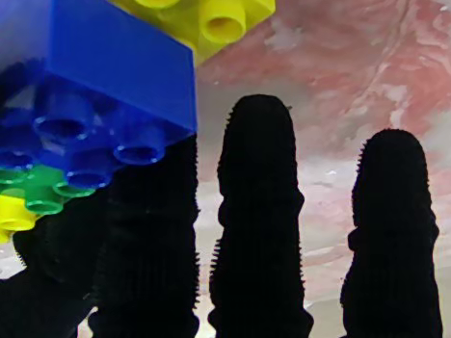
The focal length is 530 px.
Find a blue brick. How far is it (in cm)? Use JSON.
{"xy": [98, 75], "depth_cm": 9.2}
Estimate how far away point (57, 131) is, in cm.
9.5
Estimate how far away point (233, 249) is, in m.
0.126
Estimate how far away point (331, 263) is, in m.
0.392
